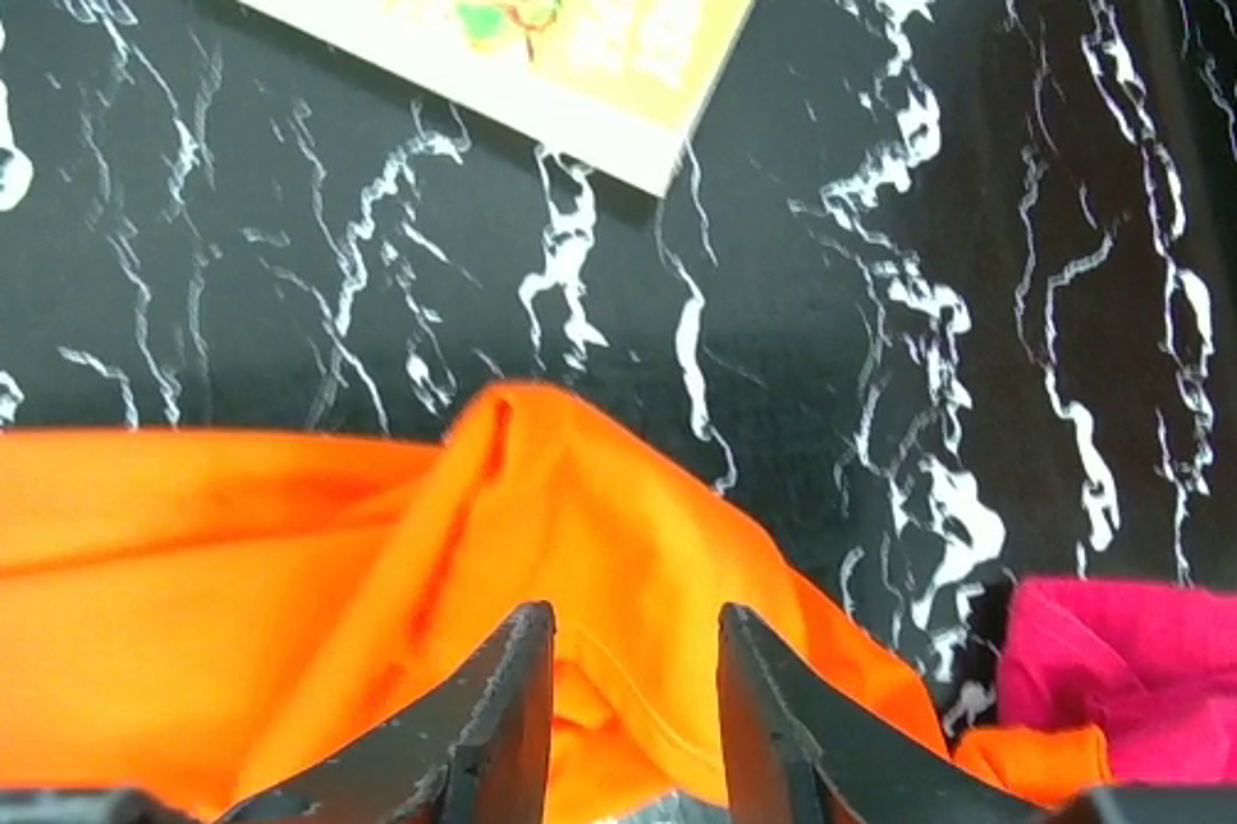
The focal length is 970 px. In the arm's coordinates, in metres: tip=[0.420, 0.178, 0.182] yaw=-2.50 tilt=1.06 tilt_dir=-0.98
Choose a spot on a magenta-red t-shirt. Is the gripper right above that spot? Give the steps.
Magenta-red t-shirt: pixel (1174, 689)
Spot straight below the gripper: (589, 655)
Error right in the image ≈ 0.178 m
Error up in the image ≈ -0.011 m
Image right, in the arm's axes = (cos(yaw), sin(yaw)) = (cos(-2.50), sin(-2.50)) = (-0.801, -0.598)
Image up, in the arm's axes = (-sin(yaw), cos(yaw)) = (0.598, -0.801)
Move = error right × image right + error up × image up = 0.178 × (-0.801, -0.598) + (-0.011) × (0.598, -0.801) = (-0.149, -0.098) m
New position = tip + move = (0.420, 0.178) + (-0.149, -0.098) = (0.271, 0.080) m
Length of the move = √((-0.149)² + (-0.098)²) = 0.178 m
Lined up (within 0.02 m)? 0.178 ≥ 0.02, so no
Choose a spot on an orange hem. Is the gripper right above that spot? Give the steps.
Orange hem: pixel (586, 569)
Spot straight below the gripper: (589, 655)
Error right in the image ≈ -0.002 m
Error up in the image ≈ 0.022 m
Image right, in the arm's axes = (cos(yaw), sin(yaw)) = (cos(-2.50), sin(-2.50)) = (-0.801, -0.598)
Image up, in the arm's axes = (-sin(yaw), cos(yaw)) = (0.598, -0.801)
Move = error right × image right + error up × image up = -0.002 × (-0.801, -0.598) + 0.022 × (0.598, -0.801) = (0.015, -0.016) m
New position = tip + move = (0.420, 0.178) + (0.015, -0.016) = (0.435, 0.162) m
Length of the move = √(0.015² + (-0.016)²) = 0.022 m
Lined up (within 0.02 m)? 0.022 ≥ 0.02, so no
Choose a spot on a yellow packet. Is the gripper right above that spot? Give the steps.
Yellow packet: pixel (512, 3)
Spot straight below the gripper: (589, 655)
Error right in the image ≈ -0.027 m
Error up in the image ≈ 0.211 m
Image right, in the arm's axes = (cos(yaw), sin(yaw)) = (cos(-2.50), sin(-2.50)) = (-0.801, -0.598)
Image up, in the arm's axes = (-sin(yaw), cos(yaw)) = (0.598, -0.801)
Move = error right × image right + error up × image up = -0.027 × (-0.801, -0.598) + 0.211 × (0.598, -0.801) = (0.148, -0.153) m
New position = tip + move = (0.420, 0.178) + (0.148, -0.153) = (0.568, 0.025) m
Length of the move = √(0.148² + (-0.153)²) = 0.213 m
Lined up (within 0.02 m)? 0.213 ≥ 0.02, so no
